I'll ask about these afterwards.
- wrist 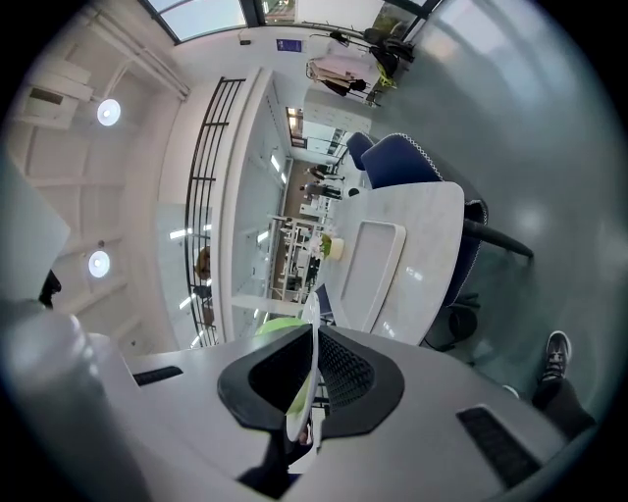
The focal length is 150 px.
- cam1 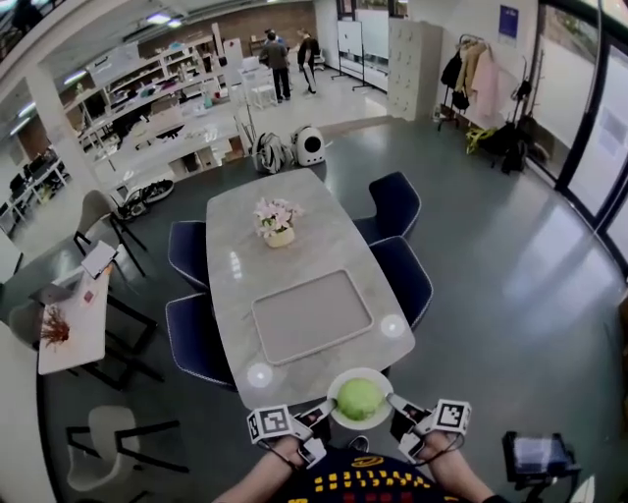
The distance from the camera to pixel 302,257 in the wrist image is 311 centimetres.
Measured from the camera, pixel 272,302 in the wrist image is 343 centimetres away.
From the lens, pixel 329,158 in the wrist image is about 505 centimetres away.
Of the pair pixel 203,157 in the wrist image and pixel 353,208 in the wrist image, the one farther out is pixel 203,157 in the wrist image.
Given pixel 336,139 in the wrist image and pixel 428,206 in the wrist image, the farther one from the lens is pixel 336,139 in the wrist image.
